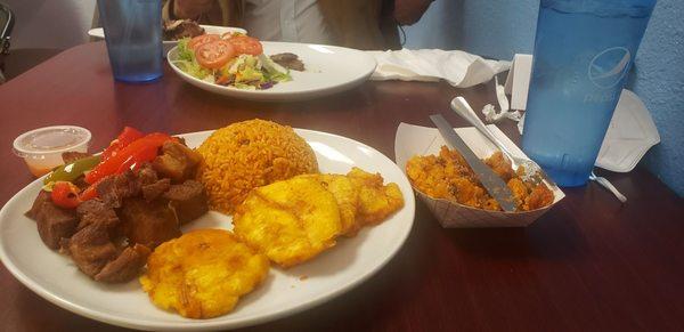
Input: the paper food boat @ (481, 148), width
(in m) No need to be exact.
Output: about 0.10 meters
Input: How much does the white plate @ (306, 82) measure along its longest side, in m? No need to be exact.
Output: about 0.27 meters
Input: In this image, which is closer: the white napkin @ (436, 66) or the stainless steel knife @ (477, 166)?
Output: the stainless steel knife
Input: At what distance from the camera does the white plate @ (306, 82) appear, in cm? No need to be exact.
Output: about 92 centimeters
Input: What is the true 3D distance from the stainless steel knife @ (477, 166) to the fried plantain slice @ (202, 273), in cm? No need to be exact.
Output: about 26 centimeters
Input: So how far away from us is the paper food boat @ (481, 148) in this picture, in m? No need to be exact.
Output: about 0.69 meters
